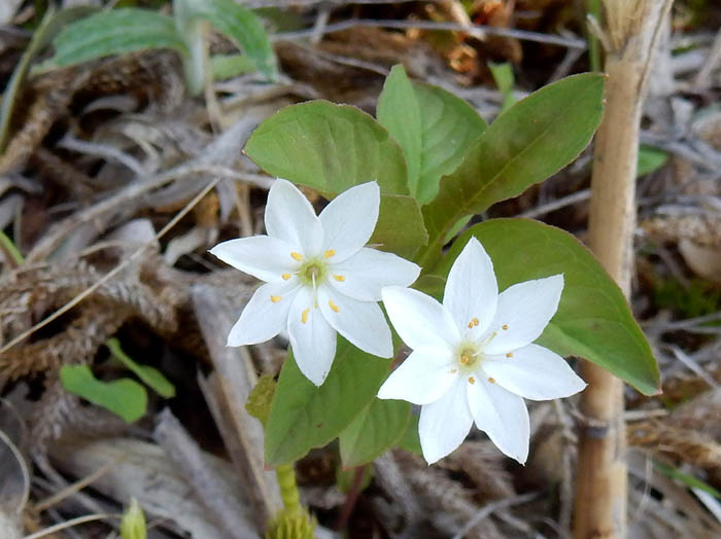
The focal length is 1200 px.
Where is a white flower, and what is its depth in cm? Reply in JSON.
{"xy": [477, 355], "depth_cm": 10.0}
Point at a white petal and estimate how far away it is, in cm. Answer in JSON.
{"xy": [534, 373], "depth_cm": 9.8}
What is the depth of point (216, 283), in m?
0.13
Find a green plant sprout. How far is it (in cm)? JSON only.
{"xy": [423, 232], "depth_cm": 9.7}
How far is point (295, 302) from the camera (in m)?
0.10
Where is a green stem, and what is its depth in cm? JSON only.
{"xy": [288, 489], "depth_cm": 11.2}
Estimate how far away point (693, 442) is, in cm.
13.2
